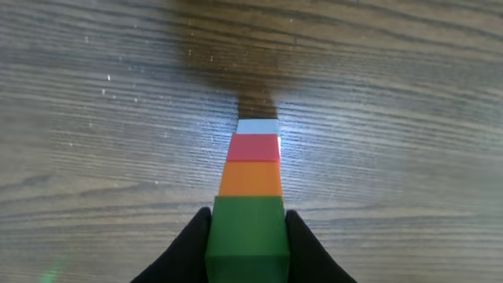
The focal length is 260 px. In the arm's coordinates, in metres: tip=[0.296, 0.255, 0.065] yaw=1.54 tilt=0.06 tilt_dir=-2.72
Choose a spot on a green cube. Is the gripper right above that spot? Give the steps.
Green cube: at (247, 250)
Going straight down, the gripper lands at: (255, 136)
Gap right in the image ≈ 0.000 m
Gap up in the image ≈ 0.012 m, after correcting for the viewing angle (in raw pixels, the point is below the landing spot)
Image right, in the arm's axes = (cos(yaw), sin(yaw)) = (cos(1.54), sin(1.54)) = (0.031, 1.000)
Image up, in the arm's axes = (-sin(yaw), cos(yaw)) = (-1.000, 0.031)
Move = gap right × image right + gap up × image up = 0.000 × (0.031, 1.000) + 0.012 × (-1.000, 0.031) = (-0.012, 0.000) m
Target = tip + move = (0.296, 0.255) + (-0.012, 0.000) = (0.284, 0.255) m
Distance to move = √((-0.012)² + 0.000²) = 0.012 m
Lined up (within 0.02 m)? 0.012 < 0.02, so yes
